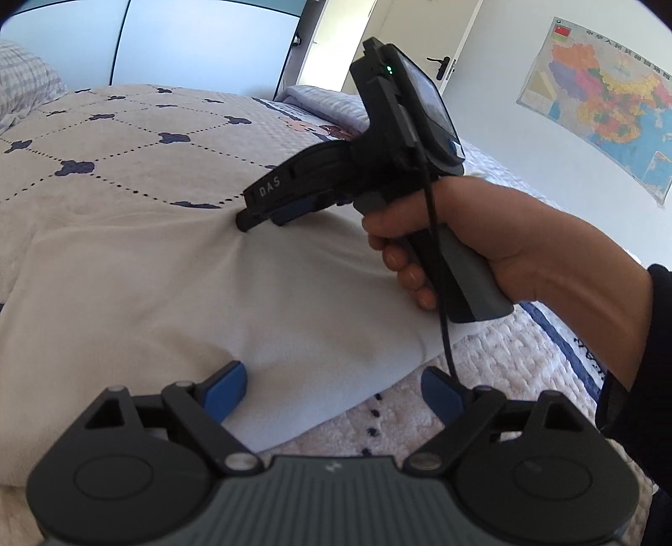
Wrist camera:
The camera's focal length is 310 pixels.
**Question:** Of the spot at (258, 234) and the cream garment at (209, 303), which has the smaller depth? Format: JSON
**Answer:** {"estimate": "cream garment at (209, 303)"}

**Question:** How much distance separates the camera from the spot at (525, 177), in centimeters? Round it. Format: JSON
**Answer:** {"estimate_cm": 141}

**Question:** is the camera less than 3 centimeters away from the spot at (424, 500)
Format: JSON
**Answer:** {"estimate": false}

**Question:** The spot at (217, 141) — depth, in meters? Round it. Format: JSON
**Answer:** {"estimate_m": 0.47}

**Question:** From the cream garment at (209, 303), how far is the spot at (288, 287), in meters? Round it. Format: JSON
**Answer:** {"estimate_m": 0.05}

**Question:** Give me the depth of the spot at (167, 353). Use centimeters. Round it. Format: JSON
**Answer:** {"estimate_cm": 14}

